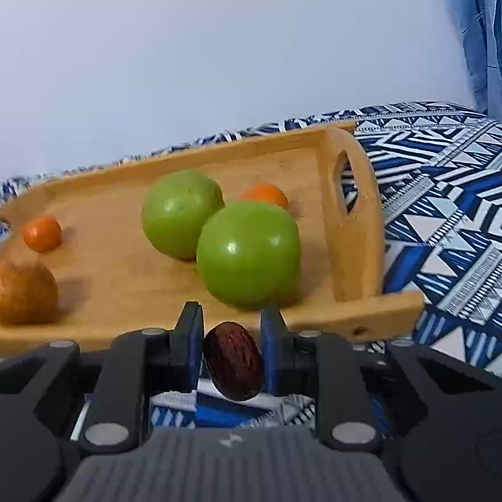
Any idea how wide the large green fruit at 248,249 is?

5.3 cm

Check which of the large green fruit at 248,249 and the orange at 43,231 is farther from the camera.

the orange

